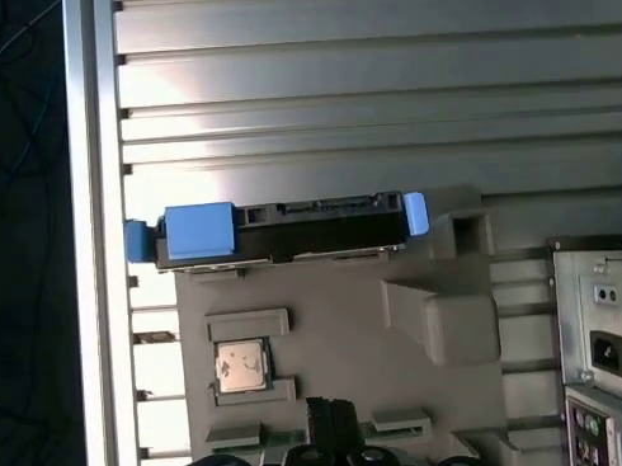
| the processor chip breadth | 38 mm |
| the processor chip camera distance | 335 mm |
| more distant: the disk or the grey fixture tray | the grey fixture tray |
